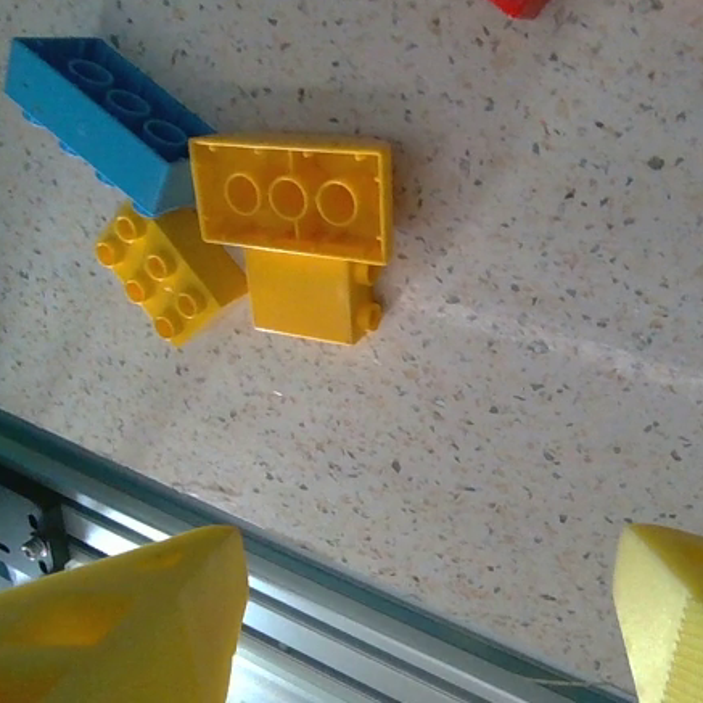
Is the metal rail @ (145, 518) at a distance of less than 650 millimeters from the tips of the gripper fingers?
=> yes
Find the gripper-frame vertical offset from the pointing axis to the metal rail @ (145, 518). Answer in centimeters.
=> down: 15.6
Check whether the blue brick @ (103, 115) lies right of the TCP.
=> no
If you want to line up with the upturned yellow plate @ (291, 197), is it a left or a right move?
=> left
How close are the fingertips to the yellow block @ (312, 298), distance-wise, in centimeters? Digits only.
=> 11.9
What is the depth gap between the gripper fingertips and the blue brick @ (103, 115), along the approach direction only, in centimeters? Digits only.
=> 12.1
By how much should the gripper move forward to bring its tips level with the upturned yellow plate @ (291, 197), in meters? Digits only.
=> 0.110
